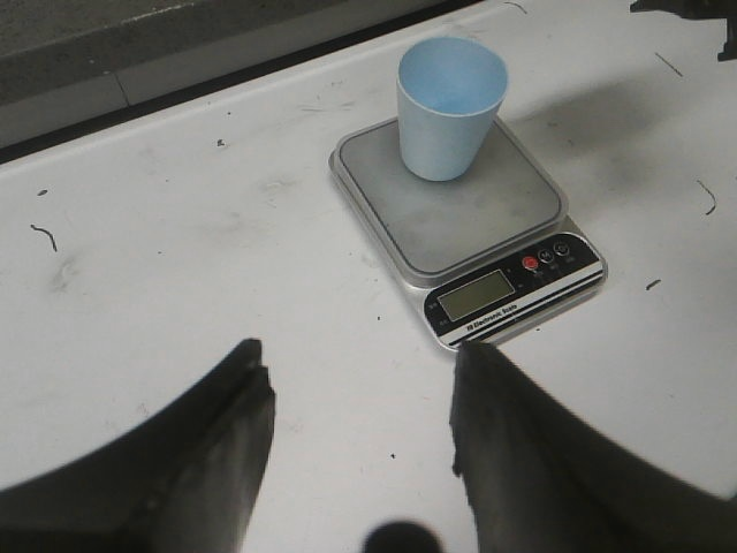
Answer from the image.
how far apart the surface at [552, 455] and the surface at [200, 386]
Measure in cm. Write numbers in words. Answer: Six centimetres.
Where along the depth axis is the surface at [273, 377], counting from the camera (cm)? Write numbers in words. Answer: Thirty-nine centimetres.
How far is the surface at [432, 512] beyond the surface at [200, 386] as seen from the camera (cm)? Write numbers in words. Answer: Twenty-five centimetres.
